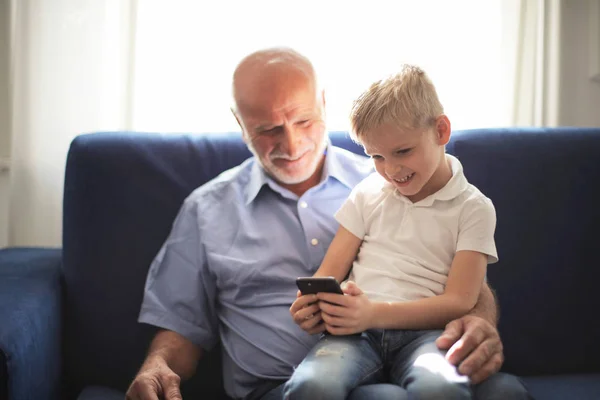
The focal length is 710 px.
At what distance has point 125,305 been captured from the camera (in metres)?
1.96

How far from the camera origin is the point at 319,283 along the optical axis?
4.88 feet

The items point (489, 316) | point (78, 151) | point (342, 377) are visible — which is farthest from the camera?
point (78, 151)

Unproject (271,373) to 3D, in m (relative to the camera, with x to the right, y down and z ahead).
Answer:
(-0.07, 0.43, 1.76)

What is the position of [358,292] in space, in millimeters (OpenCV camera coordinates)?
(125, 198, 1519)

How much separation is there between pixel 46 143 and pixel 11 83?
0.22 meters

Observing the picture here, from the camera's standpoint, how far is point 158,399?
1608 millimetres

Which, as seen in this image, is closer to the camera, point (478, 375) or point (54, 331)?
point (478, 375)

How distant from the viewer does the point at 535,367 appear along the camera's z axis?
196 cm

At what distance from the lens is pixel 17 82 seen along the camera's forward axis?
2.28 metres

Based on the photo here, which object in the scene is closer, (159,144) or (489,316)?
(489,316)

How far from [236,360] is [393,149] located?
69 centimetres

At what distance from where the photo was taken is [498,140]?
2039 mm

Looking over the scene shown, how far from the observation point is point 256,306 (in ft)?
6.07

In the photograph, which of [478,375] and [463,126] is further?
[463,126]

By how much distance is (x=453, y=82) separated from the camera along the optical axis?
7.97 ft

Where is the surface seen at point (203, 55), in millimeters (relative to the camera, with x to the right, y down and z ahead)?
(-323, -484, 2373)

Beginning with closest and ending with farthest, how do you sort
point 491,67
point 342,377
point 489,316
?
1. point 342,377
2. point 489,316
3. point 491,67

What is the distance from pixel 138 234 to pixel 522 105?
1379 millimetres

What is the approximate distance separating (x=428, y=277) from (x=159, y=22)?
1316 mm

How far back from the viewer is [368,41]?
7.89ft

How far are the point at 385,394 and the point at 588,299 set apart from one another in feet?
2.81

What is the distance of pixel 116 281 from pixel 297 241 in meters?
0.52
